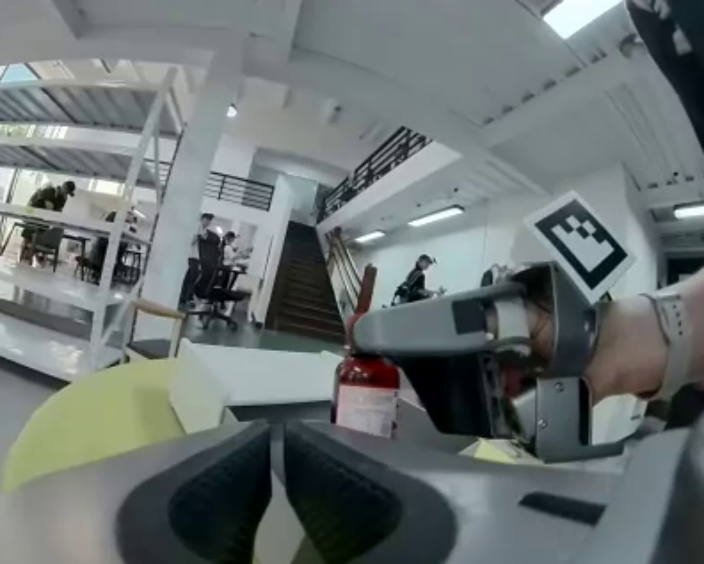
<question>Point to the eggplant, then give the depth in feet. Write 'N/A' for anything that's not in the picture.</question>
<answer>N/A</answer>
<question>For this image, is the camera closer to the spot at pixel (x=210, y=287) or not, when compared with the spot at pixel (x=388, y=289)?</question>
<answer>Yes</answer>
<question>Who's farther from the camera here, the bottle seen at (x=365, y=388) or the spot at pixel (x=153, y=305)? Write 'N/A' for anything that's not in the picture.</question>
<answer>The spot at pixel (x=153, y=305)</answer>
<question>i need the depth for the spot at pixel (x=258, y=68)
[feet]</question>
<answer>5.8 ft</answer>
